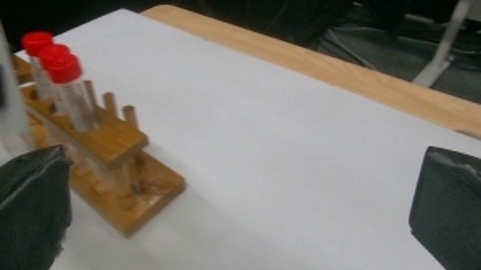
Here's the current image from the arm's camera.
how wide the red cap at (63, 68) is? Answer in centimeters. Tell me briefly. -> The real-world width of the red cap at (63, 68) is close to 1.9 centimeters.
